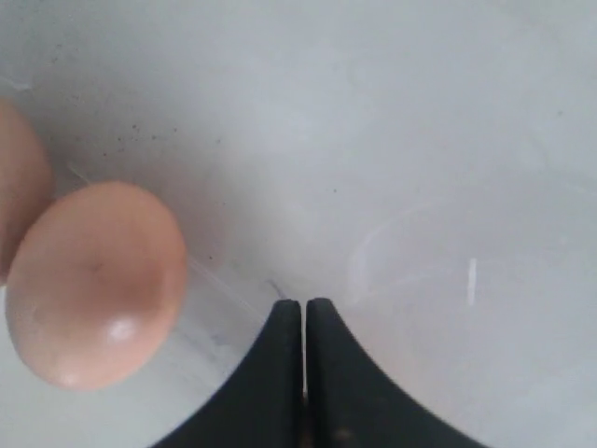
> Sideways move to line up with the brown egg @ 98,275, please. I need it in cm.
left 4.7
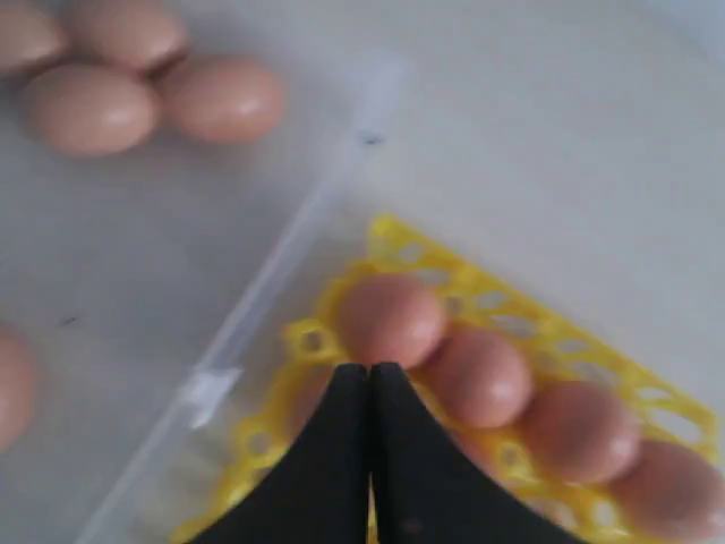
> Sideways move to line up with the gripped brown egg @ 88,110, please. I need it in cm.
left 11.4
